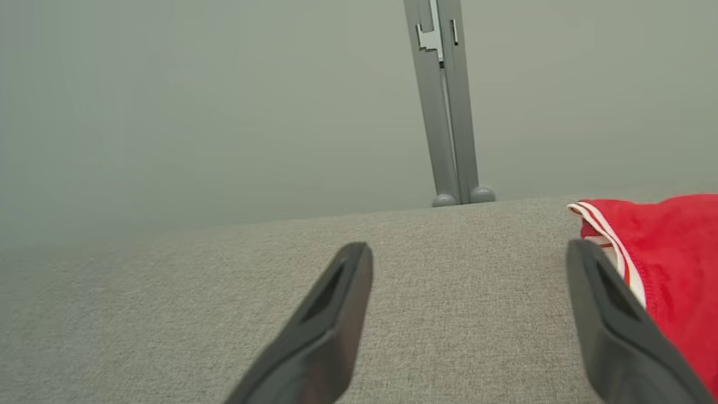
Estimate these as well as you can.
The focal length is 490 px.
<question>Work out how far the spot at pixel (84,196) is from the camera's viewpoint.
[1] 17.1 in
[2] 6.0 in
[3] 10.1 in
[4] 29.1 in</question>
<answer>[4]</answer>
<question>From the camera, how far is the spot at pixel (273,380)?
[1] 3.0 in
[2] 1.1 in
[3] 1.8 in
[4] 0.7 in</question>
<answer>[1]</answer>
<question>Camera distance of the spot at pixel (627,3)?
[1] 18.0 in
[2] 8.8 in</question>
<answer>[1]</answer>
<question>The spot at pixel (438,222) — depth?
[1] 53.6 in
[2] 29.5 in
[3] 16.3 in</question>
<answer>[3]</answer>
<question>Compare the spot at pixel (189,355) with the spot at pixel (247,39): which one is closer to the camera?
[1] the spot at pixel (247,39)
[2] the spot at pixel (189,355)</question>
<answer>[2]</answer>
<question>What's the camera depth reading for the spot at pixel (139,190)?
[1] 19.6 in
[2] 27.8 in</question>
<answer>[2]</answer>
